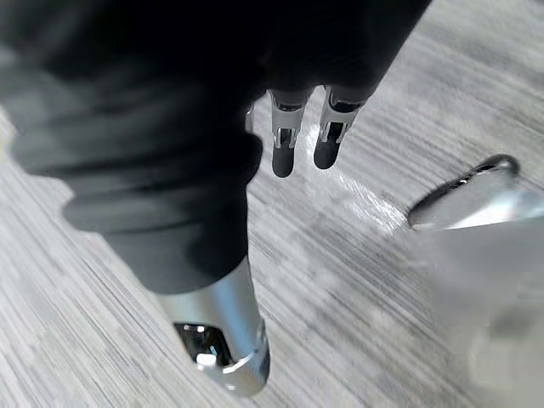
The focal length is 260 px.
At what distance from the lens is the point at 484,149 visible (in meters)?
0.484

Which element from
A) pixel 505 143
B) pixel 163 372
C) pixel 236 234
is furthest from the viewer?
pixel 163 372

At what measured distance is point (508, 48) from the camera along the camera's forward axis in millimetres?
474

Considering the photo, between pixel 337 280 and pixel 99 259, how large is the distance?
0.657 m

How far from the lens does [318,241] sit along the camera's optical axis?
1.901 ft

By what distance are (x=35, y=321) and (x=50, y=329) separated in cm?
8.9

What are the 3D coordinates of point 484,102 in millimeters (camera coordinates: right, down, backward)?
(417, -213, -485)

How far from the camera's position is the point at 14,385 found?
0.948m

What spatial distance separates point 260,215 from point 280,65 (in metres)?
0.580

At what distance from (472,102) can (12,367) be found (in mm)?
1626

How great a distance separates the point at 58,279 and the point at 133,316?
32.8 centimetres

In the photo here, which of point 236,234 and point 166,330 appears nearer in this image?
point 236,234

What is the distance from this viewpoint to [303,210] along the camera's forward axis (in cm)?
59.4

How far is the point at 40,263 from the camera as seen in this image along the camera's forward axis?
2.807ft

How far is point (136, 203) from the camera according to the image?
0.054 m

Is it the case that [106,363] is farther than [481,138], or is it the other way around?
[106,363]

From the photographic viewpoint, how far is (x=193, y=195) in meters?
0.055

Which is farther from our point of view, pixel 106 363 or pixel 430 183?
pixel 106 363

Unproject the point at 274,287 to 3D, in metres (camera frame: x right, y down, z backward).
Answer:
(0.022, 0.173, -0.612)

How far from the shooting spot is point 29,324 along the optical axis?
0.886 meters

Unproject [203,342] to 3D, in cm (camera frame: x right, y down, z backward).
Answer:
(-1.8, 3.9, -7.8)

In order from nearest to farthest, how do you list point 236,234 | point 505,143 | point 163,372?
point 236,234 < point 505,143 < point 163,372

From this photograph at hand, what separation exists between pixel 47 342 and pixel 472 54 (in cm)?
137.8
